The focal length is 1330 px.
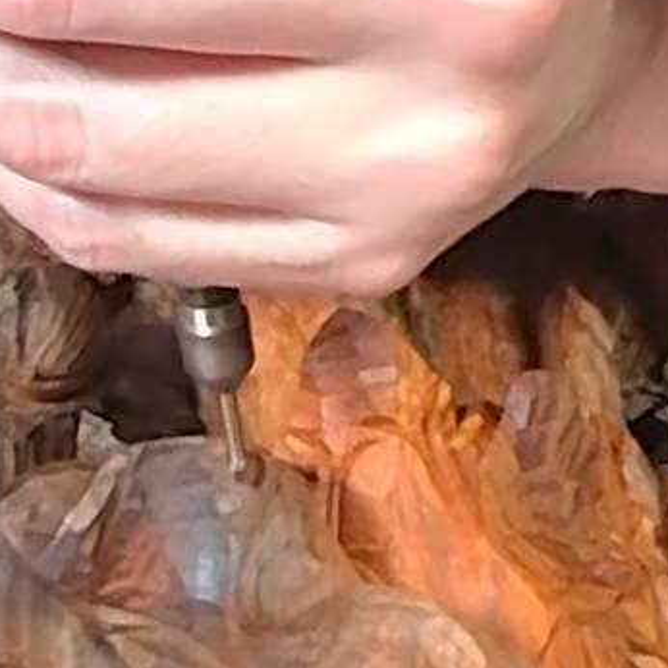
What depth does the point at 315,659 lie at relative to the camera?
0.196 m

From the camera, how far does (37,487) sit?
224 millimetres

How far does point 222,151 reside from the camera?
14.7cm

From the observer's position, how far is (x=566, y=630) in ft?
0.770

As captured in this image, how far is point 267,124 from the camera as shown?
146 millimetres

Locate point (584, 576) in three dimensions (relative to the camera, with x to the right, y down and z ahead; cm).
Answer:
(4.2, 4.0, 22.9)

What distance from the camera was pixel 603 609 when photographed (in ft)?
0.767

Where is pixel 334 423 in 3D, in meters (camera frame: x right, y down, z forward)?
(0.000, 0.016, 0.242)

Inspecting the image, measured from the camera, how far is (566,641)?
0.234 m

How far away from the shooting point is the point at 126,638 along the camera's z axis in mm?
226

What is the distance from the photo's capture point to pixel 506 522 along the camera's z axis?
0.230 meters

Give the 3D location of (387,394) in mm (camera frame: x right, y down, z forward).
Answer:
(9, 11, 244)
